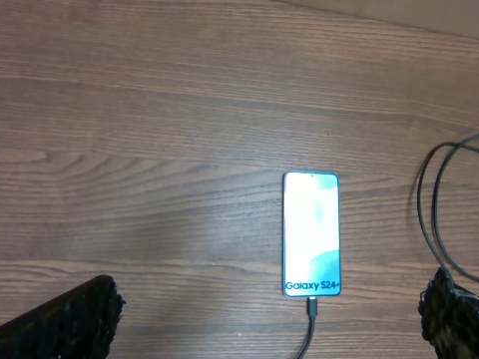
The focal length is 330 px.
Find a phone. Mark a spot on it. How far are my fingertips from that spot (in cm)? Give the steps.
Where the fingertips would meet: pixel (274, 294), depth ≈ 9.5 cm
Phone: pixel (310, 188), depth ≈ 42.5 cm
Ahead = object depth - fingertip depth = 42.5 - 9.5 = 33.0 cm
Right of the fingertips ≈ 4.5 cm
Down from the fingertips ≈ -2.2 cm
Distance = √(ahead² + right² + down²) = √(33.0² + 4.5² + (-2.2)²) = 33.4 cm
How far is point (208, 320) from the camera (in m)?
0.376
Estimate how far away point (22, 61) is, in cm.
38.4
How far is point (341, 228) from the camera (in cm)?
43.4
